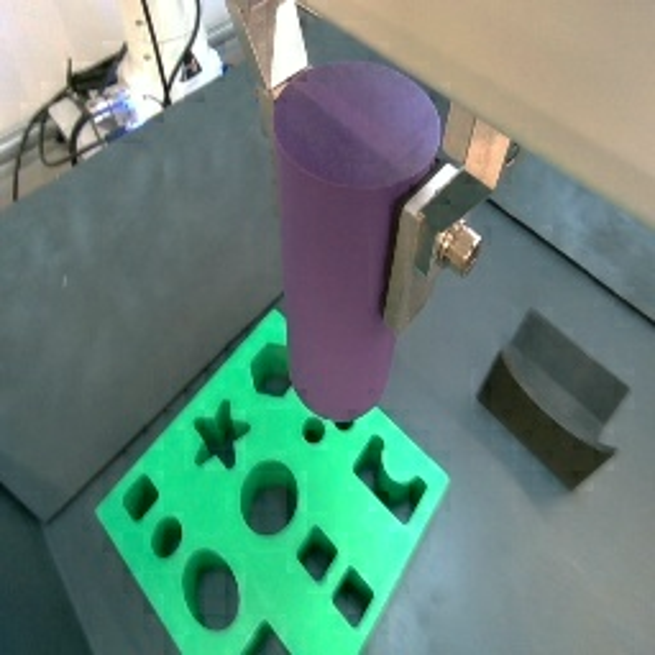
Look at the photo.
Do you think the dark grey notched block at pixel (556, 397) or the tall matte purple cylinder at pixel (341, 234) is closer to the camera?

The closer one is the tall matte purple cylinder.

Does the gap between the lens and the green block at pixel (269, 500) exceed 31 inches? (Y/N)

N

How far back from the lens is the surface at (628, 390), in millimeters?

The camera is 429 millimeters from the surface at (628, 390).

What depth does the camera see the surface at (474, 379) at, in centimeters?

It's 47.0 centimeters away.

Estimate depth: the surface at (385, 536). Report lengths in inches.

Looks like 13.5 inches.

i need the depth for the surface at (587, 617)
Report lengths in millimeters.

It's about 359 millimeters away.

